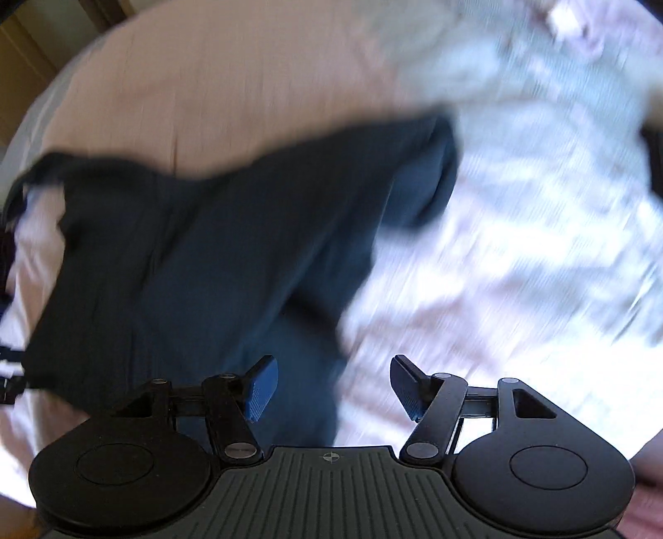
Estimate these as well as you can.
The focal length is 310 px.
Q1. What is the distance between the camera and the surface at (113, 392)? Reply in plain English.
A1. It's about 28.0 centimetres away.

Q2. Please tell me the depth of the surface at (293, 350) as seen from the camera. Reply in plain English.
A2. 29.2 centimetres, roughly.

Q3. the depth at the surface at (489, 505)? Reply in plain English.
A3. 3.9 centimetres or so.

